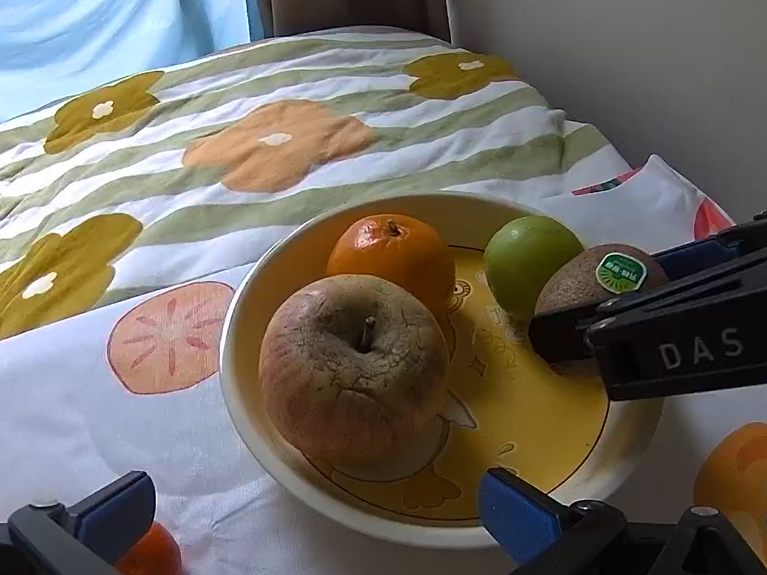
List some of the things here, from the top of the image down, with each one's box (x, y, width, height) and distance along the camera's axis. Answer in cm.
1. yellow bowl: [220, 191, 442, 358], 22.4 cm
2. orange tangerine: [327, 214, 128, 103], 22.5 cm
3. green lime: [484, 215, 100, 107], 22.2 cm
4. brown apple: [259, 275, 190, 190], 17.3 cm

